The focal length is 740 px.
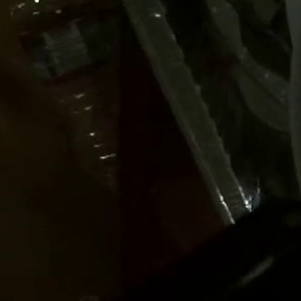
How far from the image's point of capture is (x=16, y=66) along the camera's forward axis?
0.511 metres

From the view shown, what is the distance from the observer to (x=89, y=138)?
54.2 cm

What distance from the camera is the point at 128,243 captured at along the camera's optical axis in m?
0.453

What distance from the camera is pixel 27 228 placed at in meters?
0.582

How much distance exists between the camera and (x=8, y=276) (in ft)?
1.972

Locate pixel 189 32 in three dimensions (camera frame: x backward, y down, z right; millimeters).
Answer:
(-319, -51, 17)

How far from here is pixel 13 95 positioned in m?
0.523

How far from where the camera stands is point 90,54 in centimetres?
47.0

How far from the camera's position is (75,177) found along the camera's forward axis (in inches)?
22.19

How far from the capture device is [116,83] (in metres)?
0.503
